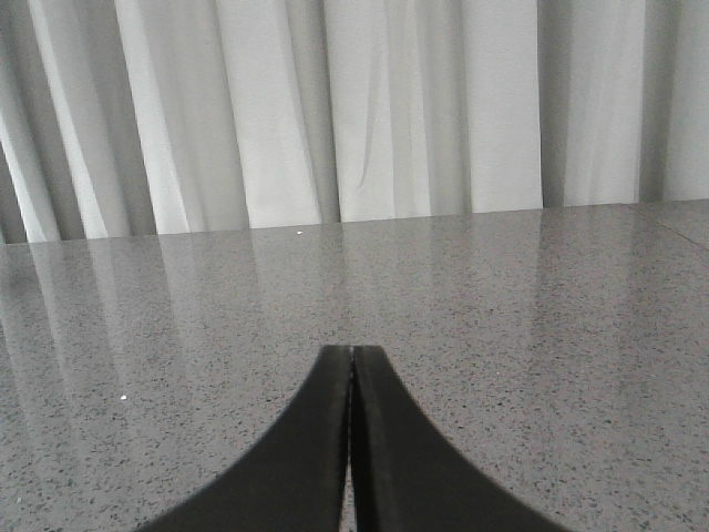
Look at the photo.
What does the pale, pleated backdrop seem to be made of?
Fabric
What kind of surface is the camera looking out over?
A speckled grey, slightly shiny surface
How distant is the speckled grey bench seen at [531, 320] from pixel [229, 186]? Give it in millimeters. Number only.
478
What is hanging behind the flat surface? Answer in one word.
Curtain
